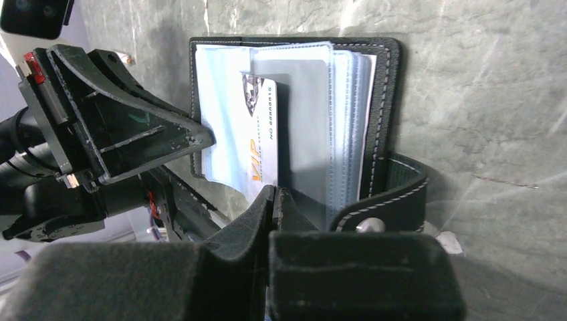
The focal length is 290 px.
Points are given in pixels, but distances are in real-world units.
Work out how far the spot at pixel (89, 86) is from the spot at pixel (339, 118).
19.2 cm
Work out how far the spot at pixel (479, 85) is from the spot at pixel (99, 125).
23.0 cm
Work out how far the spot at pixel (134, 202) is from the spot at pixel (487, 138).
41.6 cm
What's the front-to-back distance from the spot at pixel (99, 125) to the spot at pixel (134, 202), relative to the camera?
18.7 cm
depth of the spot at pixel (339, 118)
11.7 cm
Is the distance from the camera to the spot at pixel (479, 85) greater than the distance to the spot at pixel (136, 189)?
no
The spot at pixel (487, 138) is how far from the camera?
8.8 cm
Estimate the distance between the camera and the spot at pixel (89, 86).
20.8 cm
